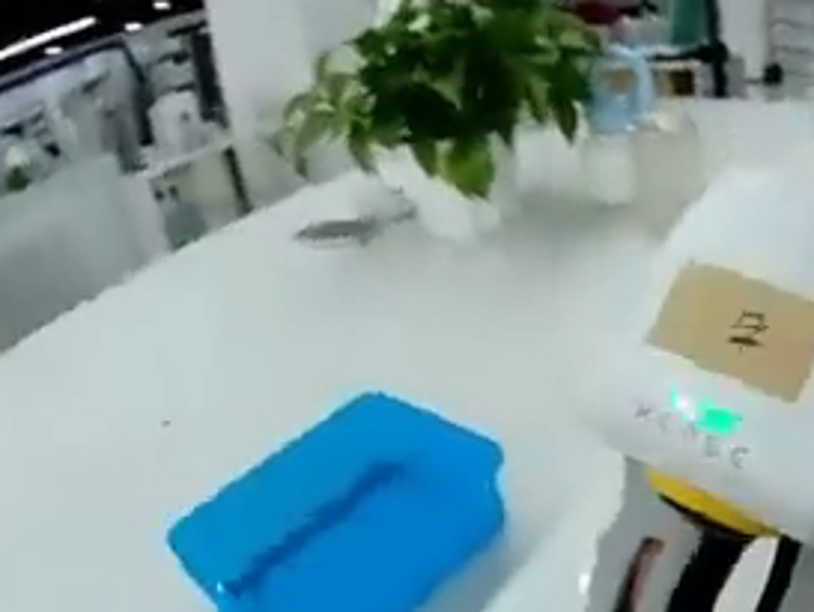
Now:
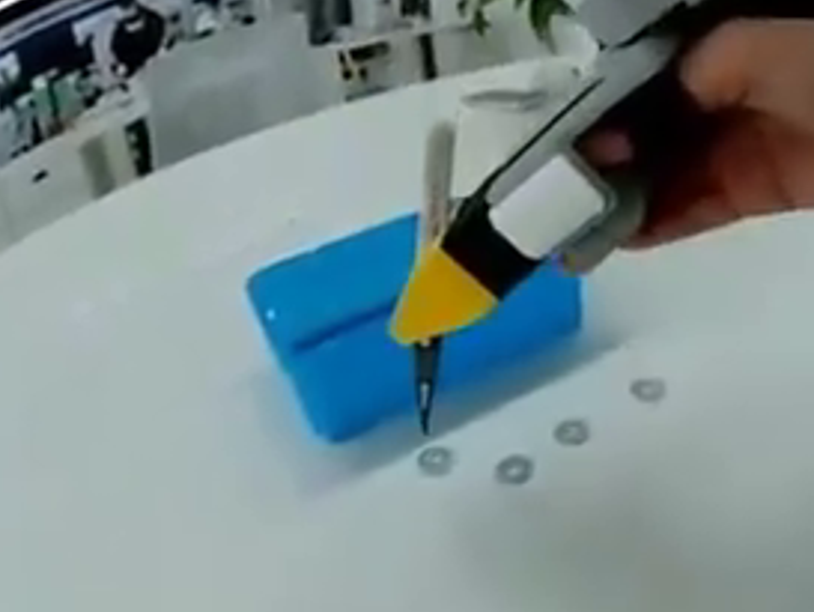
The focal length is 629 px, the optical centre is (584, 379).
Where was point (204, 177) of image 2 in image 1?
[64, 358]
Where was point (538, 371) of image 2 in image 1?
[480, 573]
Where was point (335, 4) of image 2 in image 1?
[135, 123]
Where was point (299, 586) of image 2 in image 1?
out of view
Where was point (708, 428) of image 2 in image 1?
hidden
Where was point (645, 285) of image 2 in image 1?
[547, 463]
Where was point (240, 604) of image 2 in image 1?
out of view
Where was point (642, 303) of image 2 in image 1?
[553, 483]
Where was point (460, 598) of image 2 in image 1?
out of view
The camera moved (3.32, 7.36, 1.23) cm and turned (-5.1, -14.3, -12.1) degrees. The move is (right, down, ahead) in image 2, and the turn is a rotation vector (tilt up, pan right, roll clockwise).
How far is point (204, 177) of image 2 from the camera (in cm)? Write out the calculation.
Same point in image 1: (64, 358)
Lens distortion: too large to triangulate
Depth by eye ≈ 72.3 cm
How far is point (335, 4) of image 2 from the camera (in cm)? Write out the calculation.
Same point in image 1: (135, 123)
Lens distortion: too large to triangulate
Depth by eye ≈ 281.9 cm
